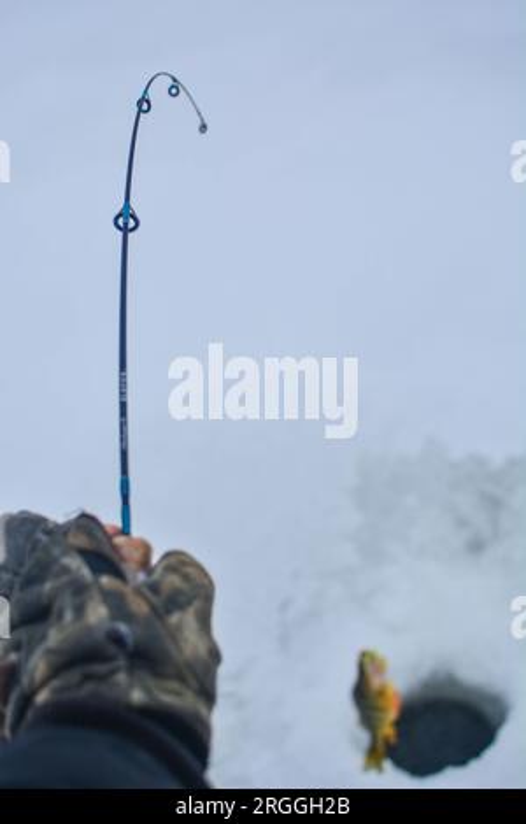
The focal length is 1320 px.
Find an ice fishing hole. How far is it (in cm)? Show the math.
Location: (446, 726)
Edges: (390, 756), (498, 696)
Size in pixels = sqrt((498 - 390)^2 + (756 - 696)^2) = 124 px
Real size ≈ 17.2 cm
Distance = focal length * real size / size in pixels = 1320 * 17.2 / 124 = 183.1 cm
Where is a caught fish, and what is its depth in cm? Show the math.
Location: (376, 707)
Edges: (372, 651), (381, 770)
Size in pixels = sqrt((381 - 372)^2 + (770 - 651)^2) = 119 px
Real size ≈ 16.6 cm
Distance = focal length * real size / size in pixels = 1320 * 16.6 / 119 = 184.1 cm
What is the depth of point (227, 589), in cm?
189.7
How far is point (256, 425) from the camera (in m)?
1.950
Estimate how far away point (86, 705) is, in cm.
145.9
